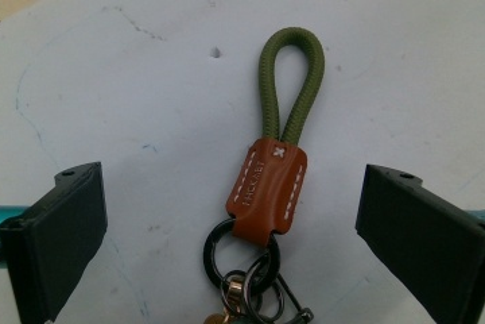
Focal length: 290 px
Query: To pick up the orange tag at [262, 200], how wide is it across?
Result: 2.3 cm
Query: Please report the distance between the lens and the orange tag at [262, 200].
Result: 10.4 cm
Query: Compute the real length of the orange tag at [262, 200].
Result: 3.9 cm
